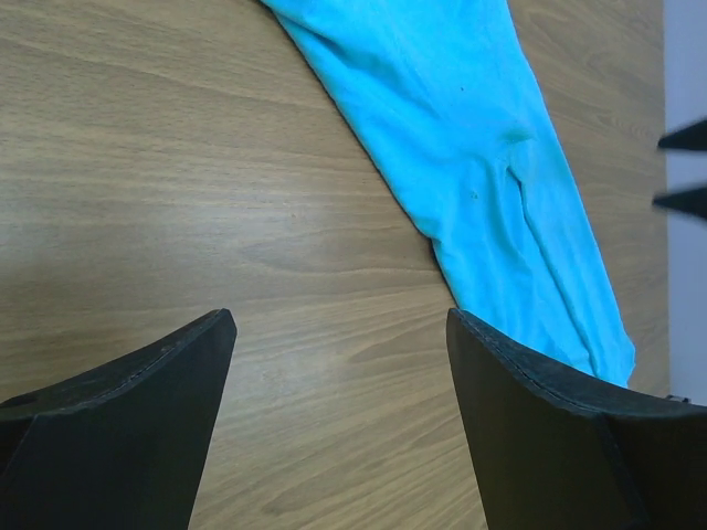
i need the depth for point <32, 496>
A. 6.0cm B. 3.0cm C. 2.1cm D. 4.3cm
A. 6.0cm

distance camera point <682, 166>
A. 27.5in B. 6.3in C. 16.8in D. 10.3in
A. 27.5in

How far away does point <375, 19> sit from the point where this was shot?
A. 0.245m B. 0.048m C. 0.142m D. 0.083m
A. 0.245m

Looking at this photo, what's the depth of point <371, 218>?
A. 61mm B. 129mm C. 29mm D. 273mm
D. 273mm

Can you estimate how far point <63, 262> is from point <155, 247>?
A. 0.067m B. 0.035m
B. 0.035m

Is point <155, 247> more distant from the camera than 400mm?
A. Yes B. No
B. No

